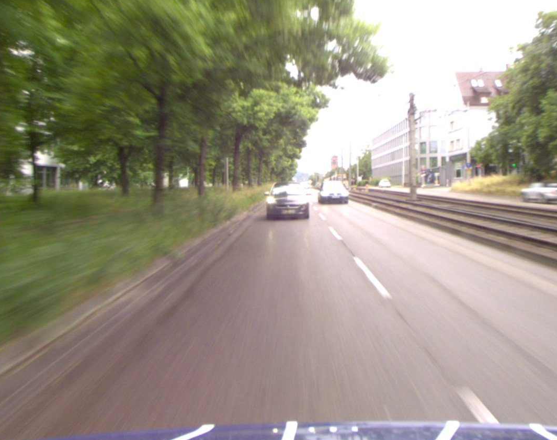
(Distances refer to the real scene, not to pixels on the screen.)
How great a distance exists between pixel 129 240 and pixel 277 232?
254 inches

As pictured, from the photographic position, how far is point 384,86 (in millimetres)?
12439

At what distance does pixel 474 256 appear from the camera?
32.7 feet

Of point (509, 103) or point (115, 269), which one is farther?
point (509, 103)

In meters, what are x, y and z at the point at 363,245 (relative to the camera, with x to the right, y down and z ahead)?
(2.16, 0.60, 11.97)

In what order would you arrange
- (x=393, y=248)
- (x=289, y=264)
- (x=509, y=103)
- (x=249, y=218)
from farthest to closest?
(x=509, y=103), (x=249, y=218), (x=393, y=248), (x=289, y=264)

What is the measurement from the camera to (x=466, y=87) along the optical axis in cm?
6842

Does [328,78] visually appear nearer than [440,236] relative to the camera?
Yes

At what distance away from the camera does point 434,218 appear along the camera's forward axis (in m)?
17.7

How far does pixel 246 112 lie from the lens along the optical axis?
25.3 meters

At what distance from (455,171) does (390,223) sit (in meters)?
60.4

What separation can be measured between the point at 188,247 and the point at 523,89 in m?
38.9

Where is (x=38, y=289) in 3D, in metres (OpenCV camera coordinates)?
(-2.30, 0.65, 4.73)

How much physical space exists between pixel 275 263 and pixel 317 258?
1108 millimetres

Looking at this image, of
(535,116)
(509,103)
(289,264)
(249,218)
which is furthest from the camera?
(509,103)

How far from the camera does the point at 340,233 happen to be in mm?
14478

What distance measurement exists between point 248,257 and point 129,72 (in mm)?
6338

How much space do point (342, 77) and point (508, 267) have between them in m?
6.52

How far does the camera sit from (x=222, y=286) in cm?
782

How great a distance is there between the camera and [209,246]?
11.9 m

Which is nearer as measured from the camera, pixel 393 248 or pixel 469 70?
pixel 393 248

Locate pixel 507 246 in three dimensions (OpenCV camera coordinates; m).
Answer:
(5.37, 0.61, 11.02)

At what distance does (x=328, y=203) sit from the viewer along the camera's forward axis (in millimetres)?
31474
